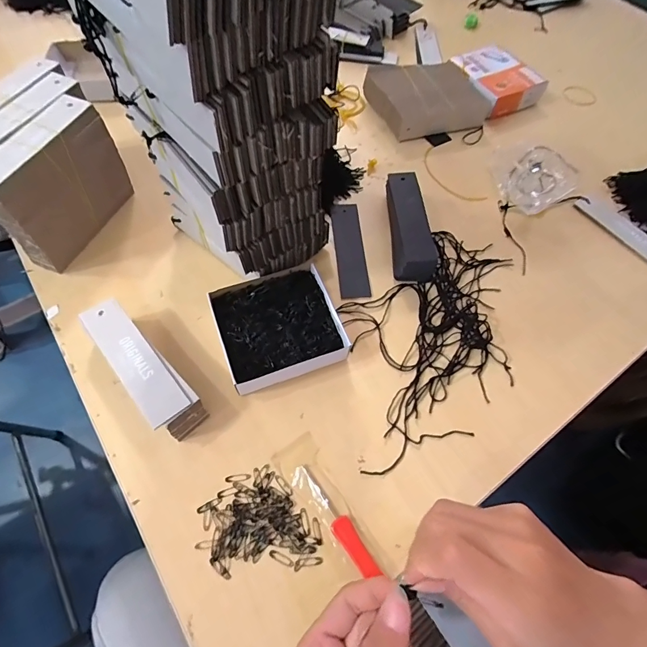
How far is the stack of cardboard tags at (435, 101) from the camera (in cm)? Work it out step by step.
Opposite edges: (369, 104), (486, 97)
Physical span ≈ 16.0 cm
Apparent span = √((486 - 369)² + (104 - 97)²) = 117 px
Focal length ≈ 390 px
Depth = focal length · physical span / apparent span = 390 · 16.0 / 117 = 53.3 cm
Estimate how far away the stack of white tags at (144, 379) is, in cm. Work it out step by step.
Opposite edges: (89, 309), (191, 432)
Physical span ≈ 13.4 cm
Apparent span = √((191 - 89)² + (432 - 309)²) = 160 px
Depth = focal length · physical span / apparent span = 390 · 13.4 / 160 = 32.7 cm
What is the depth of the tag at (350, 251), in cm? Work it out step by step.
Opposite edges: (344, 204), (356, 298)
Physical span ≈ 10.4 cm
Apparent span = √((356 - 344)² + (298 - 204)²) = 95 px
Depth = focal length · physical span / apparent span = 390 · 10.4 / 95 = 42.7 cm
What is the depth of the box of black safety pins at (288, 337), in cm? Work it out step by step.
Opposite edges: (222, 346), (333, 306)
Physical span ≈ 11.0 cm
Apparent span = √((333 - 222)² + (346 - 306)²) = 118 px
Depth = focal length · physical span / apparent span = 390 · 11.0 / 118 = 36.4 cm
